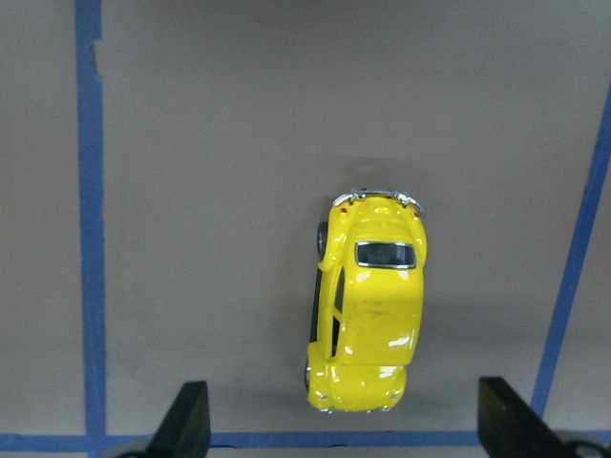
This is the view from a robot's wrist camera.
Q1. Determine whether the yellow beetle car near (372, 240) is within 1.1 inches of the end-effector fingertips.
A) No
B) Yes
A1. A

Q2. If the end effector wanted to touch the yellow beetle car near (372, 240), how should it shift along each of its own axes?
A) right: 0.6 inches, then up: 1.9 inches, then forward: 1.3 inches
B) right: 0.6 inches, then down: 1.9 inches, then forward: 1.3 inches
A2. A

